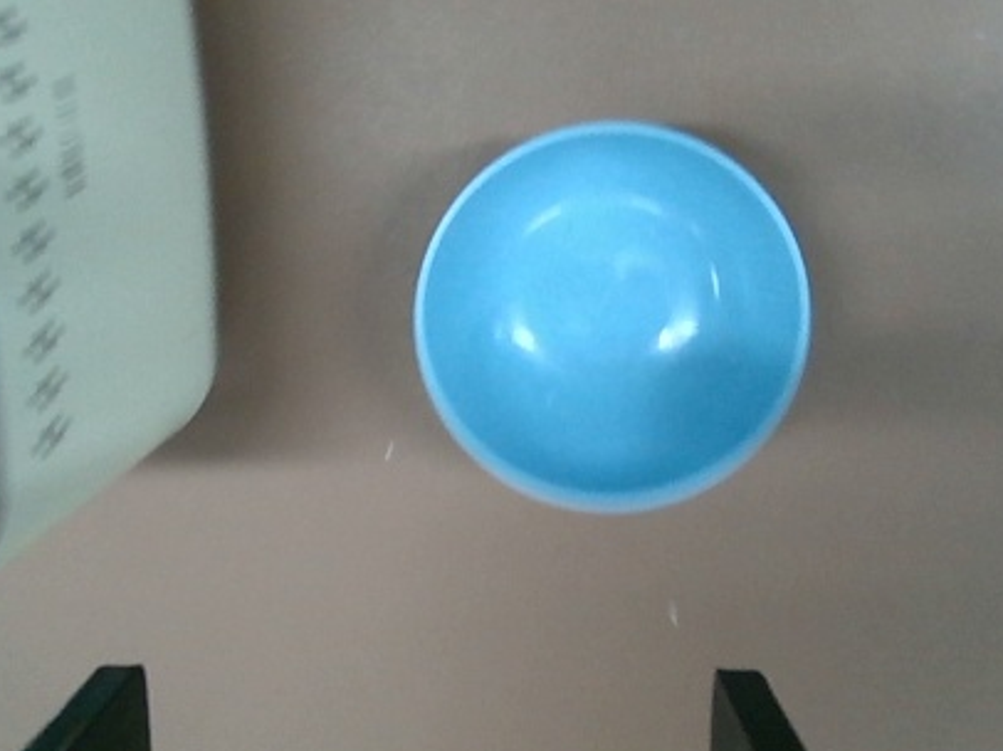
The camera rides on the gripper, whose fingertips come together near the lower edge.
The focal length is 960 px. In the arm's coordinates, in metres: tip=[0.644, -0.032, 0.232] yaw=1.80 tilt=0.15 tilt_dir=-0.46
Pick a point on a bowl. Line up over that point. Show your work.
Bowl: pixel (616, 292)
Spot straight below the gripper: (511, 422)
Offset right in the image ~ 0.040 m
Offset up in the image ~ 0.046 m
Image right, in the arm's axes = (cos(yaw), sin(yaw)) = (cos(1.80), sin(1.80)) = (-0.227, 0.974)
Image up, in the arm's axes = (-sin(yaw), cos(yaw)) = (-0.974, -0.227)
Move = offset right * image right + offset up * image up = 0.040 * (-0.227, 0.974) + 0.046 * (-0.974, -0.227) = (-0.054, 0.029) m
Target = tip + move = (0.644, -0.032) + (-0.054, 0.029) = (0.590, -0.003) m
Distance to move = sqrt((-0.054)**2 + 0.029**2) = 0.061 m
Lined up before the move (within 0.02 m)? 0.061 >= 0.02, so no
